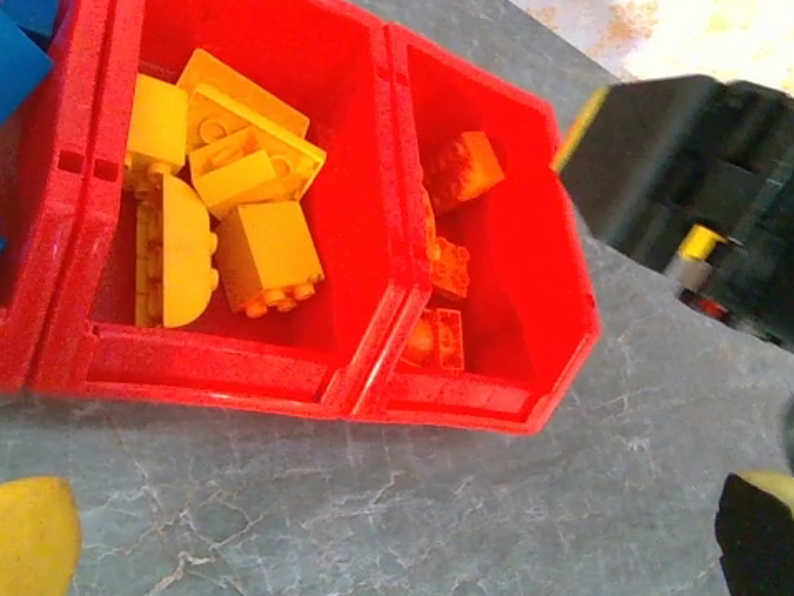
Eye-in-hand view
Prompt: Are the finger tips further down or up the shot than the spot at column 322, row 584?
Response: The finger tips are further up in the shot.

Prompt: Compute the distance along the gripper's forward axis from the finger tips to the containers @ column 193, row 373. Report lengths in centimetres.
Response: About 12.4 centimetres.

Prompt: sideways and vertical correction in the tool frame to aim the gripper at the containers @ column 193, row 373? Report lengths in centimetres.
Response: You'd move 7.2 centimetres to the left and 6.5 centimetres down.

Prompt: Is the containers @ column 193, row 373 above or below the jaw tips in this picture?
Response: In the picture, the containers @ column 193, row 373 is above the jaw tips.

